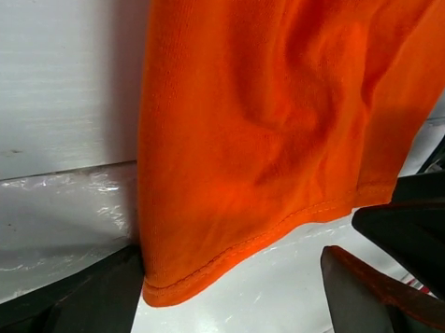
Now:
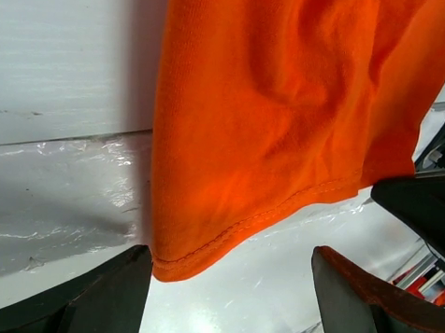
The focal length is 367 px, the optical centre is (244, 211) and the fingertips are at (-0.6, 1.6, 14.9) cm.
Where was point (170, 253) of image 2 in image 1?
[160, 280]
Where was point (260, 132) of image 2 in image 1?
[250, 159]
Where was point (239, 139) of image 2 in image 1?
[229, 165]
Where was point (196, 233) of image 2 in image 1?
[187, 260]
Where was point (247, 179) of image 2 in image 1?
[238, 205]
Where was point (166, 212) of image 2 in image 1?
[155, 239]
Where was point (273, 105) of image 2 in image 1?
[262, 132]
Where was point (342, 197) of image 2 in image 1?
[336, 216]
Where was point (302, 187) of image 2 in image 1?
[296, 208]
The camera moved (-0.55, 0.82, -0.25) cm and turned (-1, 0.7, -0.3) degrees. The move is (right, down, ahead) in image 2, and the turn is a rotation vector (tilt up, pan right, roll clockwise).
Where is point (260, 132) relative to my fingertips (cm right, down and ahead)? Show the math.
In image 1: (250, 159)
Lens distortion: small
With the camera's turn undone = (250, 159) rotated by (1, -0.7, 0.3) degrees = (246, 152)
Parallax in y = 152 - 132 = 20 px
Pixels from centre = 152 - 211 = -59 px
Depth = (focal length · move down - pixels from centre · move ahead) / parallax = (367 · 0.82 - (-59) · (-0.25)) / 20 = (300.94 - 14.75) / 20 = 286.19 / 20 = 14.3 cm
Right of the camera = (x - centre x) · depth / focal length = (260 - 244) · 14.3 / 367 = 0.6 cm
Down from the camera = (y - centre y) · depth / focal length = (132 - 211) · 14.3 / 367 = -3.1 cm
Offset = (right, down, depth) - fingertips = (0.6, -3.1, 14.3) - (-0.6, 1.6, 14.9) = (1.2, -4.7, -0.6) cm
Would closing now pinch that exact spot? no
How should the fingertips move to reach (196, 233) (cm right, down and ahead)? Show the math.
In image 1: (187, 260)
Lens distortion: small
With the camera's turn undone = (187, 260) rotated by (1, -0.7, 0.3) degrees = (182, 253)
Parallax in y = 253 - 233 = 20 px
Pixels from centre = 253 - 211 = 42 px
Depth = (focal length · move down - pixels from centre · move ahead) / parallax = (367 · 0.82 - 42 · (-0.25)) / 20 = (300.94 - (-10.5)) / 20 = 311.44 / 20 = 15.6 cm
Right of the camera = (x - centre x) · depth / focal length = (196 - 244) · 15.6 / 367 = -2.0 cm
Down from the camera = (y - centre y) · depth / focal length = (233 - 211) · 15.6 / 367 = 0.9 cm
Offset = (right, down, depth) - fingertips = (-2.0, 0.9, 15.6) - (-0.6, 1.6, 14.9) = (-1.4, -0.7, 0.7) cm
Would closing now pinch that exact spot? maybe
